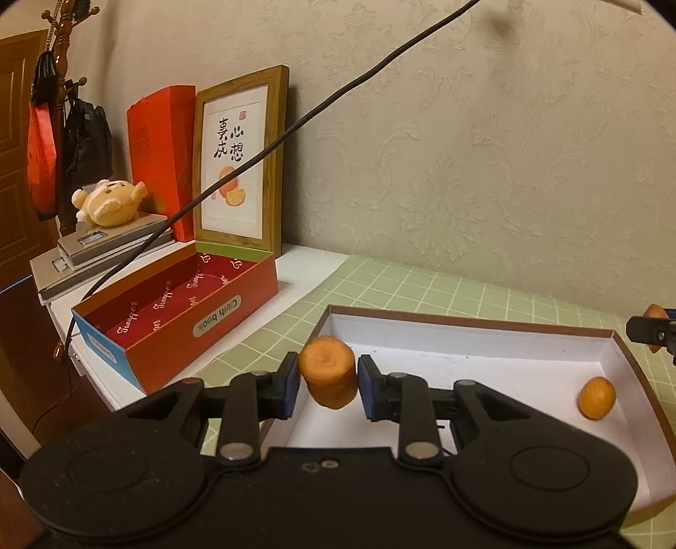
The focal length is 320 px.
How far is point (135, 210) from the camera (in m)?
0.66
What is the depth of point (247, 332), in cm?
36.7
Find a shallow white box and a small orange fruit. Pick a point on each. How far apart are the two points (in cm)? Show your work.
Shallow white box: at (486, 334), depth ≈ 29.1 cm
Small orange fruit: at (328, 372), depth ≈ 14.5 cm
Offset in the image plane ≈ 15.8 cm
Depth offset = 29.1 − 14.5 = 14.6 cm
Straight-line distance = √(offset in the image plane² + depth offset²) = √(15.8² + 14.6²) = 21.5 cm
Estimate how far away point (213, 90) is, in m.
0.54
